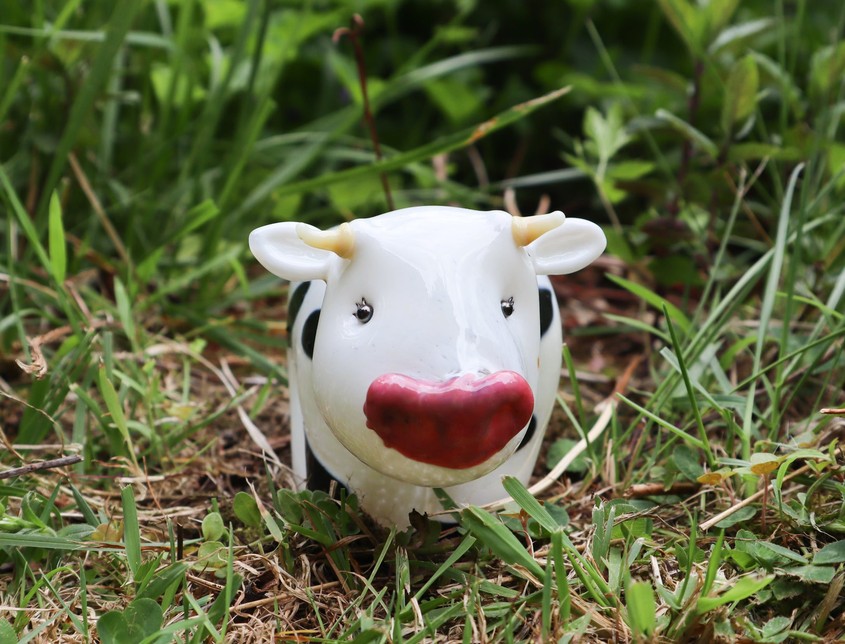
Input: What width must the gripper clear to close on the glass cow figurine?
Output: Approximately 74mm.
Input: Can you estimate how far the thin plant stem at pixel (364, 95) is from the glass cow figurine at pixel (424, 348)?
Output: Approximately 127mm.
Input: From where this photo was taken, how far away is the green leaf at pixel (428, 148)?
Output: Approximately 339mm.
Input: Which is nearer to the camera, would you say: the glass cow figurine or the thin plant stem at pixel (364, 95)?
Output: The glass cow figurine.
